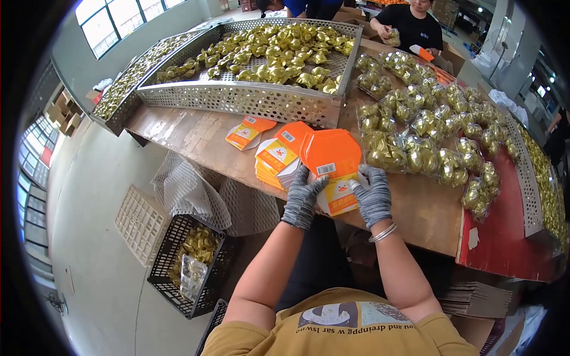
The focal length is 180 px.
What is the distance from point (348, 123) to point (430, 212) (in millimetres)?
368

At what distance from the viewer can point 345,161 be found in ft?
1.268

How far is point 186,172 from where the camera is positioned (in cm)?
94.9

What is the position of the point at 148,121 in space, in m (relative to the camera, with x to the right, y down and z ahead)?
(-0.742, -0.295, 0.643)

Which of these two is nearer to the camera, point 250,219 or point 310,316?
point 310,316

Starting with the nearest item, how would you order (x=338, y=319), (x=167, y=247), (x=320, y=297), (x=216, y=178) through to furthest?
(x=338, y=319)
(x=320, y=297)
(x=167, y=247)
(x=216, y=178)

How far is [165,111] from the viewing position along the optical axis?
2.134ft

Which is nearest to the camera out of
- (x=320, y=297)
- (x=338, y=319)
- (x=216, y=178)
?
(x=338, y=319)

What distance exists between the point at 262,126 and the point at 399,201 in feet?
1.481

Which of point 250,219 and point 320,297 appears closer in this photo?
point 320,297

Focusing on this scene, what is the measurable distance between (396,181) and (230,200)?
2.443 ft

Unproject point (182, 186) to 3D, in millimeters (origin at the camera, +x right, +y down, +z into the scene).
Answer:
(-633, 26, 850)

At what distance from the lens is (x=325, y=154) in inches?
15.07

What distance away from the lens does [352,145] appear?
38.7 cm

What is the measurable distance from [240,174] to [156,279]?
0.745m

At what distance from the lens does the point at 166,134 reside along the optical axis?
581 mm

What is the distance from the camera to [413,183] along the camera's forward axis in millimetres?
443

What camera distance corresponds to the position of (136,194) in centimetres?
73.7

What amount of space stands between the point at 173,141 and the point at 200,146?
0.492ft

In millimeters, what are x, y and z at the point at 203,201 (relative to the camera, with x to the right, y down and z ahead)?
(-455, 98, 785)

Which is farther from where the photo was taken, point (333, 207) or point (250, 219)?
point (250, 219)

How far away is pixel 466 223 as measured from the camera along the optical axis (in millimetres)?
365

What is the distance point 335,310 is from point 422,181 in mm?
417
